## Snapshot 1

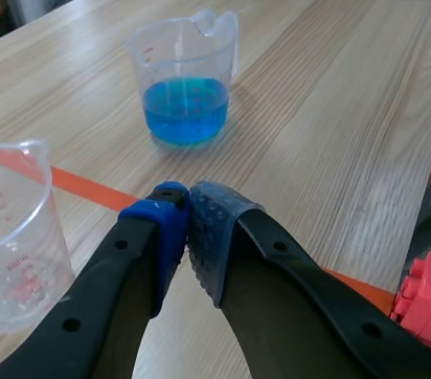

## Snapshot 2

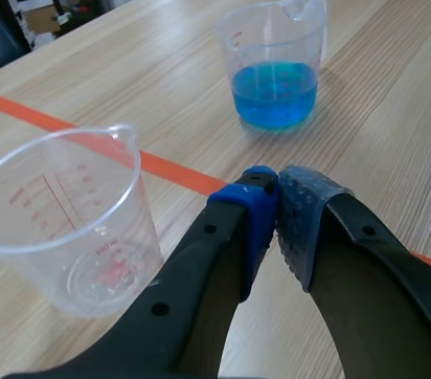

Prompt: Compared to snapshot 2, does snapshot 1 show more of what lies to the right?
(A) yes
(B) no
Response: (A)

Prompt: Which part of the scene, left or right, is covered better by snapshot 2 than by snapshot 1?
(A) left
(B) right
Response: (A)

